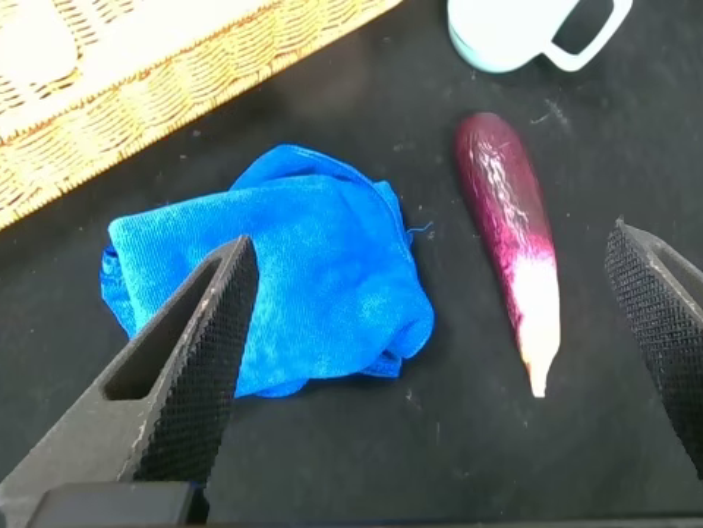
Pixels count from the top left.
Relative to the photo, should the cup be pushed down or up so it arrives at the blue cloth at 341,321?
down
Would you say the eggplant is wider than 80 mm? (Y/N)
N.
Should the eggplant go left or right if it is to be horizontally centred in this photo?
left
From the cup at 501,30 to the eggplant at 495,169: what is the 3D move in camera-relative left/right, up/down and forward/back? [millimetres] Positive means left and up and forward.
9, -94, -25
Determine whether the eggplant is down or up from the wicker basket at 144,60 in the image.
down
